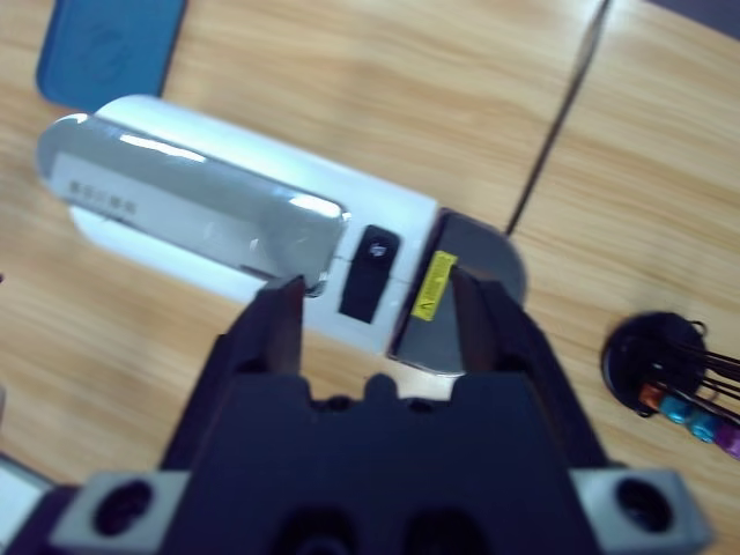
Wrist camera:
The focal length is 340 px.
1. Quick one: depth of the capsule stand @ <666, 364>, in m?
0.357 meters
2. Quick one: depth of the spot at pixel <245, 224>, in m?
0.174 meters
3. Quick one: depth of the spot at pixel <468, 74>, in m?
0.369 meters
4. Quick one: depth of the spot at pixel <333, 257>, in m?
0.170 meters
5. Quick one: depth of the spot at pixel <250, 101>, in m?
0.388 meters
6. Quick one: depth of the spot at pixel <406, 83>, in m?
0.375 meters
